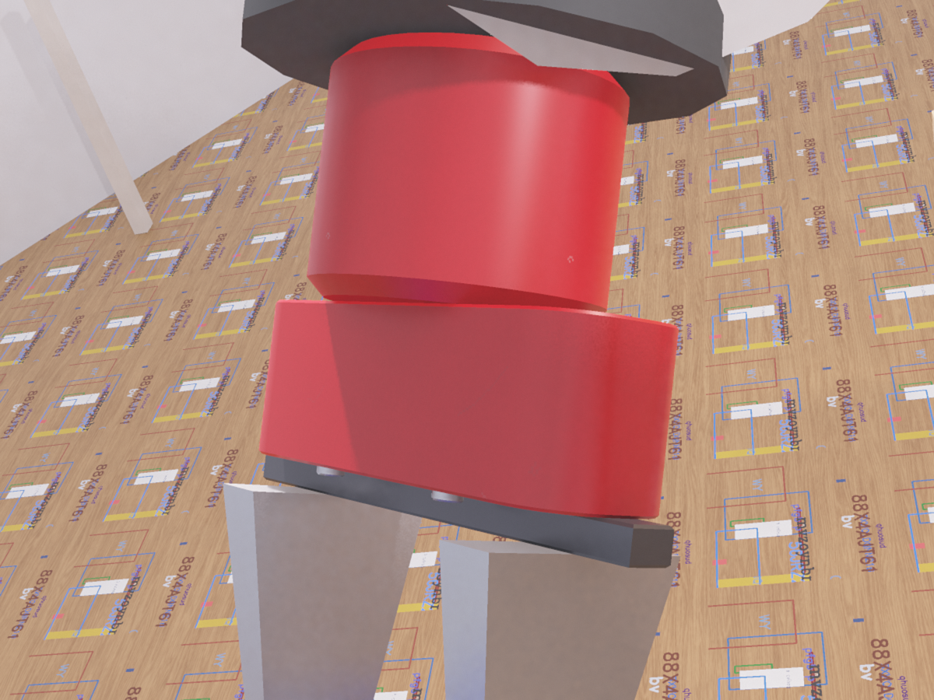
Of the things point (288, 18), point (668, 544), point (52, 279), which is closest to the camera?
point (668, 544)

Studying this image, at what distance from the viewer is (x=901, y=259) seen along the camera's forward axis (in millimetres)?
2386

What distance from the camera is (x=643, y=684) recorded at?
1.779 meters

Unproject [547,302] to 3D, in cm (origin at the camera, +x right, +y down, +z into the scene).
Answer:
(1.2, -0.7, 20.5)

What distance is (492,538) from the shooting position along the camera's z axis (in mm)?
2081

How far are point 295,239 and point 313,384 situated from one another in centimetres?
285.4

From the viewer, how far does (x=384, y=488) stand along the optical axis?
0.749 feet

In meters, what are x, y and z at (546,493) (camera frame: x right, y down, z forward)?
(0.011, 0.020, 0.185)

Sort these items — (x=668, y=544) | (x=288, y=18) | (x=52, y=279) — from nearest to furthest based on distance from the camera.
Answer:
(x=668, y=544) < (x=288, y=18) < (x=52, y=279)

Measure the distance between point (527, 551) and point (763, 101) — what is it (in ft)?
9.656

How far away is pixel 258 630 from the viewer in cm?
23.7

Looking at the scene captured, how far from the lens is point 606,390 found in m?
0.186

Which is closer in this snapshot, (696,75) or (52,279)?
(696,75)

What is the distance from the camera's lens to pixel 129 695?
201.3 cm

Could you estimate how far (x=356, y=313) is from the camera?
0.734ft

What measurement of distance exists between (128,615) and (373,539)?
2.022 m

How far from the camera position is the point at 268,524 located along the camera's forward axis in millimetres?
236

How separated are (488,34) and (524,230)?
3.1cm

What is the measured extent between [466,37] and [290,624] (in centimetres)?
10.9

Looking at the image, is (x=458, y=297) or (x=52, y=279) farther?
(x=52, y=279)

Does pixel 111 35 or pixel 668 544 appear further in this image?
pixel 111 35

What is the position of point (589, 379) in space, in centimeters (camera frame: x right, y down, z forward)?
(1.7, 0.4, 18.5)

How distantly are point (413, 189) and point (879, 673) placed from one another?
164.7 cm
